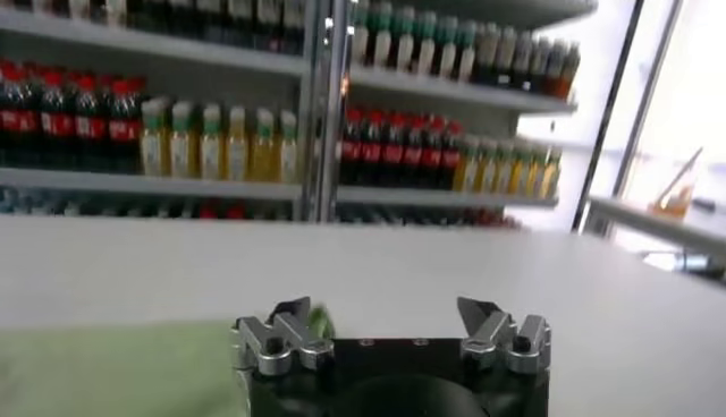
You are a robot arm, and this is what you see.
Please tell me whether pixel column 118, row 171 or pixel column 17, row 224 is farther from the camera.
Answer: pixel column 118, row 171
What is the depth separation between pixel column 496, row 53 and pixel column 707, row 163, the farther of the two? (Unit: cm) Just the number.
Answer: 150.1
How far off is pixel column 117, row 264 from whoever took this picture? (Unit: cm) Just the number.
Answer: 41.5
